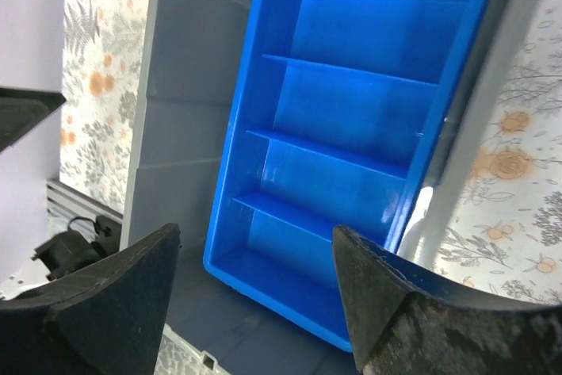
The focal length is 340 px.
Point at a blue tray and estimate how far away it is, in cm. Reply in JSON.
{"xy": [355, 57], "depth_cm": 37.0}
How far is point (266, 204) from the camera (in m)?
0.417
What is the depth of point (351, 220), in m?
0.395
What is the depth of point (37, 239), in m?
0.815
